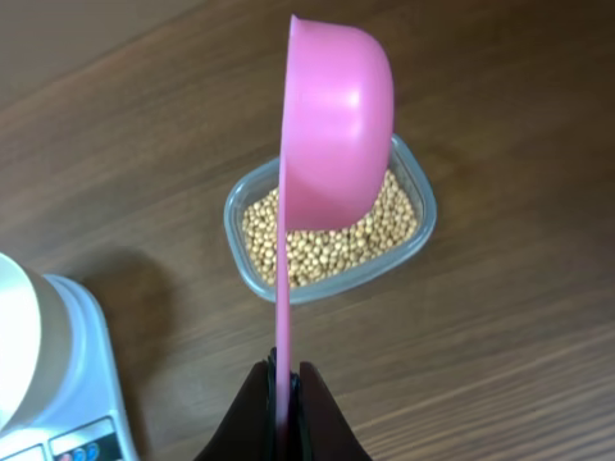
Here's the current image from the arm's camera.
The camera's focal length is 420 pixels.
Measured from the camera, the spot at pixel [26, 33] is 46 cm away.
From where the picture was taken, the scoop at [336, 115] is about 11 cm away.
Of the spot at pixel [64, 223] and the spot at pixel [481, 372], nearest the camera position is the spot at pixel [481, 372].
The real-world distance between the spot at pixel [388, 227] and the scoop at [336, 115] is approximately 25 cm.
The segment joining the spot at pixel [509, 150] and the spot at pixel [26, 33] has a length of 54 cm.
The camera depth at the spot at pixel [464, 323] is 35 cm.
The spot at pixel [463, 307] lies at roughly 36 cm from the camera.
